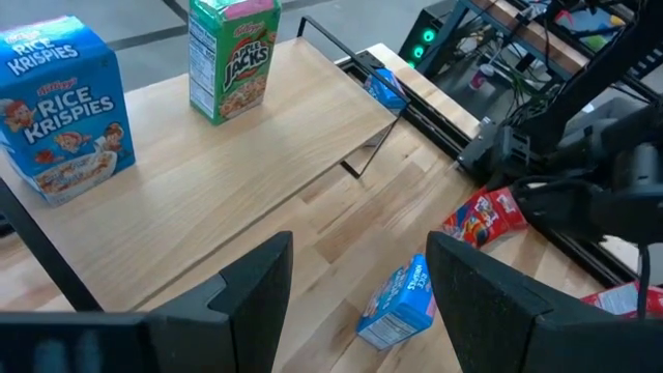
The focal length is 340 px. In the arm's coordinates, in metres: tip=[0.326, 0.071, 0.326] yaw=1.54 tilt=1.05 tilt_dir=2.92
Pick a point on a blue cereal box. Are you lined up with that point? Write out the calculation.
Blue cereal box: at (65, 135)
Where the gripper would land if lowered vertically: (267, 365)
Error right in the image ≈ -0.167 m
Error up in the image ≈ 0.118 m
Image right, in the arm's axes = (cos(yaw), sin(yaw)) = (cos(1.54), sin(1.54)) = (0.031, 1.000)
Image up, in the arm's axes = (-sin(yaw), cos(yaw)) = (-1.000, 0.031)
Move = error right × image right + error up × image up = -0.167 × (0.031, 1.000) + 0.118 × (-1.000, 0.031) = (-0.123, -0.163) m
New position = tip + move = (0.326, 0.071) + (-0.123, -0.163) = (0.203, -0.092) m
Distance to move = √((-0.123)² + (-0.163)²) = 0.204 m
Lined up (within 0.02 m)? 0.204 ≥ 0.02, so no
